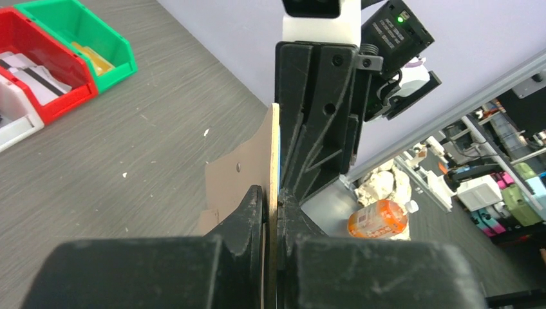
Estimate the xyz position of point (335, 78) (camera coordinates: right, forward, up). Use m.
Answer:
(0.041, 0.184, 0.051)

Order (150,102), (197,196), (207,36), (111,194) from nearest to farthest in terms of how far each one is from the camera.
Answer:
(111,194)
(197,196)
(150,102)
(207,36)

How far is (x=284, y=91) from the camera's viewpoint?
0.194m

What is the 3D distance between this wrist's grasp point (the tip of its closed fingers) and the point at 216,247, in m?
0.114

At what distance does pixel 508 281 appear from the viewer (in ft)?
12.464

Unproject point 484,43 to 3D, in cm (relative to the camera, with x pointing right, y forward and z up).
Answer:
(50.4, 65.5, 26.9)

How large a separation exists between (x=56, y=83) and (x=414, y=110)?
2.820 feet

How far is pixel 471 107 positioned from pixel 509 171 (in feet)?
0.998

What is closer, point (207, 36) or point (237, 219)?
point (237, 219)

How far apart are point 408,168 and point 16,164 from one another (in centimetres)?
137.7

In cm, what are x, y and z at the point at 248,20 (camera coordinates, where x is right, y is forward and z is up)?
(-7.1, 81.7, 40.1)

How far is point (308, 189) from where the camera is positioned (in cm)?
19.6

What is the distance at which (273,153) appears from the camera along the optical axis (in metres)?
0.126

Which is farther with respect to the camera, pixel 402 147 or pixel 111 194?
pixel 402 147

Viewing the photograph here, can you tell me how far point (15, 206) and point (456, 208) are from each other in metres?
4.804

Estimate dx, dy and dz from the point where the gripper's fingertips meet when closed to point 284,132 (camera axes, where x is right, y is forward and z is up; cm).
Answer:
(1.0, 4.1, 3.4)

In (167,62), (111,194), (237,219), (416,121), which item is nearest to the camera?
(237,219)

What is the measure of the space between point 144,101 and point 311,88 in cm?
55.3

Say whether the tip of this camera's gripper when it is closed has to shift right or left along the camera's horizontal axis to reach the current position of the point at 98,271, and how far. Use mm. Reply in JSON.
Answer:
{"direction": "left", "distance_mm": 17}

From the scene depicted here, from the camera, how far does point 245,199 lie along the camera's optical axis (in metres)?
0.116

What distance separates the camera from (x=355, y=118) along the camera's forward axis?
211 mm

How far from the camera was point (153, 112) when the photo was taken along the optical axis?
0.636 meters

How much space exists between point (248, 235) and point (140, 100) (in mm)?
645

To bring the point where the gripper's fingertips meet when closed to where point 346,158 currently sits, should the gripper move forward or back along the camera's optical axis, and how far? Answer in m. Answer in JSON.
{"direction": "forward", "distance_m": 0.072}

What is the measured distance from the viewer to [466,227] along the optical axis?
3.886 m

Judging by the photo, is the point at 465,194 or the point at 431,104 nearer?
the point at 431,104

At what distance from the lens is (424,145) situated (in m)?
1.288
